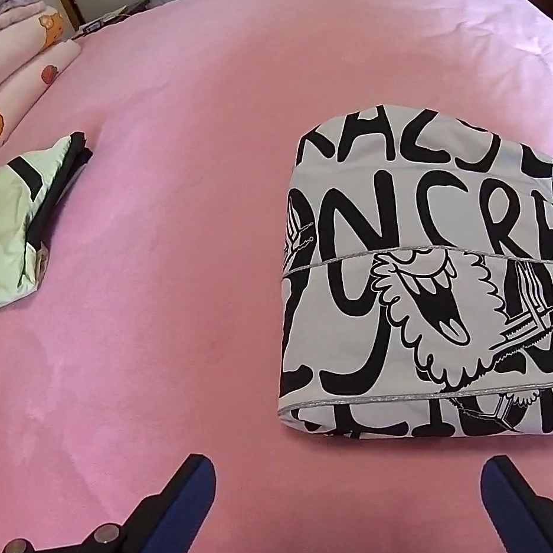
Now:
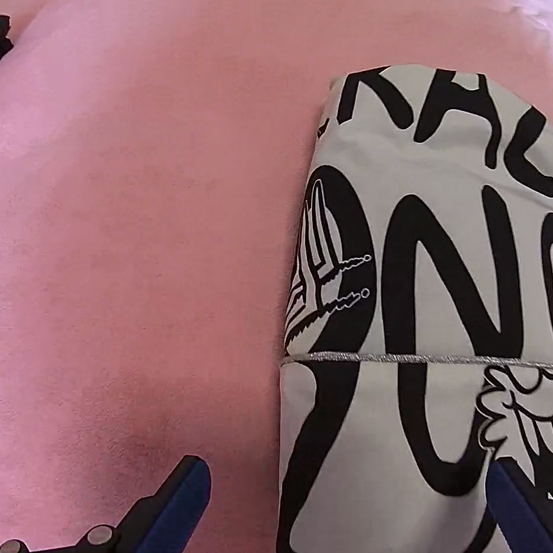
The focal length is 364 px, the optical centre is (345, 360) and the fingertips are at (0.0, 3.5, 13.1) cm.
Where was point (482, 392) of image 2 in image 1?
[373, 267]
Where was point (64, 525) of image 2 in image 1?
[168, 399]
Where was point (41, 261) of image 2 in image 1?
[150, 269]
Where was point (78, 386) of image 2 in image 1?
[174, 326]
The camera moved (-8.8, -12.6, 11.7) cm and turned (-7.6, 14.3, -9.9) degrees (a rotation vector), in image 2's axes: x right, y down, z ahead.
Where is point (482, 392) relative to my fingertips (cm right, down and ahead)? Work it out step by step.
Match in image 1: (373, 267)
Lens distortion: small
Corrected for the turn = (373, 267) rotated by (7.6, -14.3, 9.9) degrees = (302, 211)
Shift in y = 211 - 392 = -181 px
Pixels from centre = 211 - 360 = -149 px
Depth = (focal length * move down - pixels from centre * move ahead) / shift = (364 * (-12.6) - (-149) * 11.7) / (-181) = (-4586.4 - (-1743.3)) / (-181) = -2843.1 / (-181) = 15.7 cm
Right of the camera ~ 6.2 cm
Down from the camera ~ 1.4 cm
Offset = (right, down, depth) - fingertips = (6.2, 1.4, 15.7) - (0.0, 3.5, 13.1) = (6.2, -2.1, 2.6) cm
Would the fingertips close on that exact spot? no
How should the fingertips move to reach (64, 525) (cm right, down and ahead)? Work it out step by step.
Match in image 1: (168, 399)
Lens distortion: too large to triangulate
Depth by eye ~ 14.2 cm
Right of the camera ~ -15.8 cm
Down from the camera ~ 9.3 cm
Offset = (right, down, depth) - fingertips = (-15.8, 9.3, 14.2) - (0.0, 3.5, 13.1) = (-15.8, 5.8, 1.1) cm
Would the fingertips close on that exact spot? no
